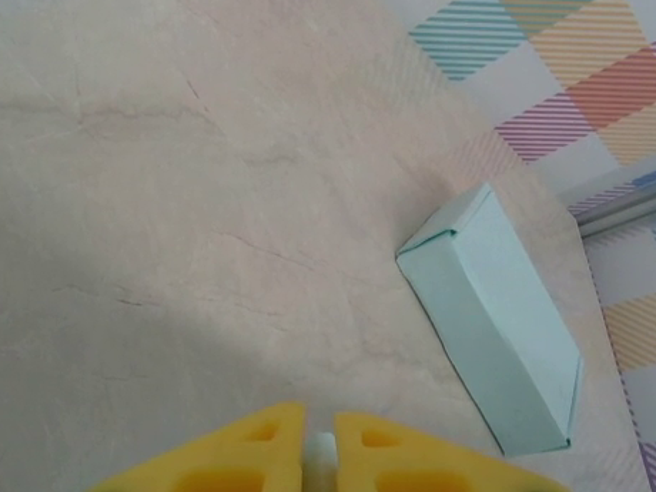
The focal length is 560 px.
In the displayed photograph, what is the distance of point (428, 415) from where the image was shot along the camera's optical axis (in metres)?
0.292

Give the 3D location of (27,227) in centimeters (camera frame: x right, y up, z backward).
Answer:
(-9.0, 0.6, -16.5)

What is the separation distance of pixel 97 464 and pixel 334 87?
24.9 cm

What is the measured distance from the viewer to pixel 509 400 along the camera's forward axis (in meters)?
0.332

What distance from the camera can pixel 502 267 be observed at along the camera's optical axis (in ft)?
1.119

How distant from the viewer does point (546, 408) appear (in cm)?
32.6

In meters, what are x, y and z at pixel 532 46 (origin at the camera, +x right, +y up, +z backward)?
(0.206, 0.201, -0.560)

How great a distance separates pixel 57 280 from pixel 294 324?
10.1 centimetres

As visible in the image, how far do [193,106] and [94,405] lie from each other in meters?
0.131

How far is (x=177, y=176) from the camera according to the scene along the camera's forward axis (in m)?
0.218

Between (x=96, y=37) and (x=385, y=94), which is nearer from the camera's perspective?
(x=96, y=37)

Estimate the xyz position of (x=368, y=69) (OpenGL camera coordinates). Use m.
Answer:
(0.028, 0.122, -0.382)

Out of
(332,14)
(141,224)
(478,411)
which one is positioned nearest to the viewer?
(141,224)

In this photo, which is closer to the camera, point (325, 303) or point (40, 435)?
point (40, 435)

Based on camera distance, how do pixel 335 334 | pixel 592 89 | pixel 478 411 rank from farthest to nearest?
pixel 592 89, pixel 478 411, pixel 335 334

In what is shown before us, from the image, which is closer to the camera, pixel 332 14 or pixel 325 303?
pixel 325 303

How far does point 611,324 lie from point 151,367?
2.340ft

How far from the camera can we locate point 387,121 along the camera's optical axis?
37.5 cm

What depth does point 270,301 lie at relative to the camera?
0.233 metres

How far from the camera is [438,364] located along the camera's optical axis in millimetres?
317

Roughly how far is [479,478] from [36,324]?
0.445 feet

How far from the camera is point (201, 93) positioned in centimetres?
24.4

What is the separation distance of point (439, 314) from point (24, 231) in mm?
228
